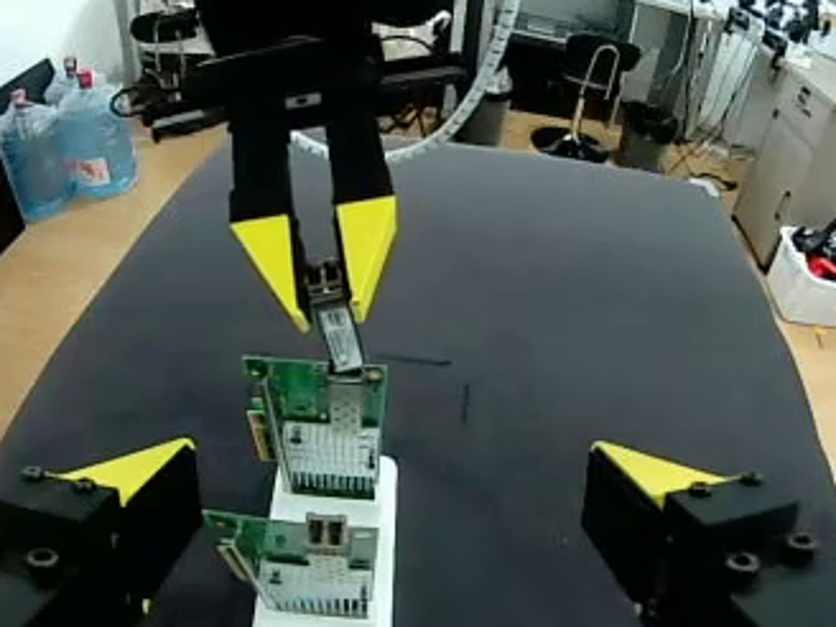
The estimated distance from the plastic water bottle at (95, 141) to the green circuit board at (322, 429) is 1871 millimeters.
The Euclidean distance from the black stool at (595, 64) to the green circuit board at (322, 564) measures 2162 millimeters.
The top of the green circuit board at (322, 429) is 142 millimeters above the tabletop.
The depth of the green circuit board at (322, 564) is 191 millimeters.
